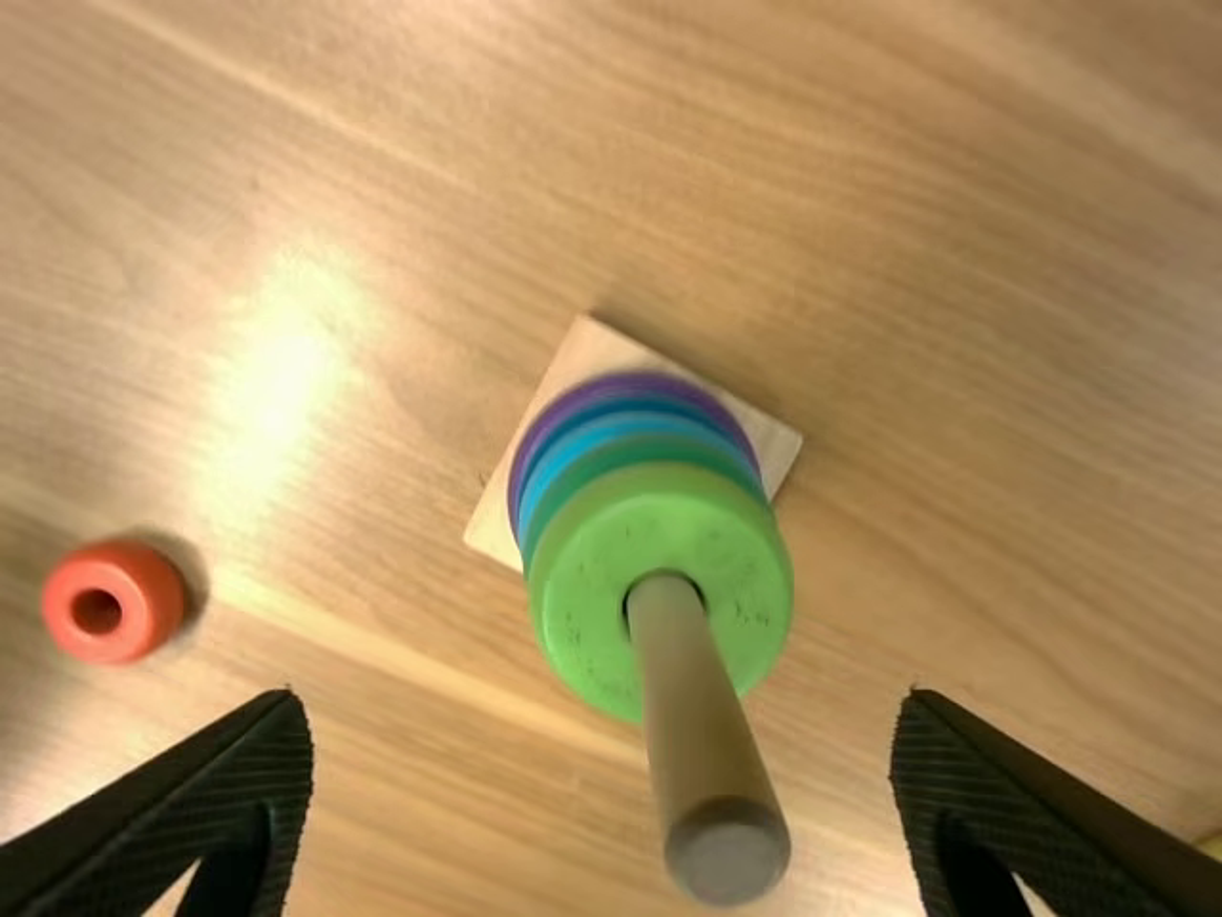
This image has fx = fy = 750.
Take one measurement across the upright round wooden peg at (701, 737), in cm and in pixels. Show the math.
True size ≈ 1.5 cm
Edge pixels: (647, 758), (748, 721)
Size in the image = √((748 - 647)² + (758 - 721)²) = 108 px
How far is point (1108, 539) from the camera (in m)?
0.268
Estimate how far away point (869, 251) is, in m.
0.245
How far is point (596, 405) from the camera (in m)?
0.202
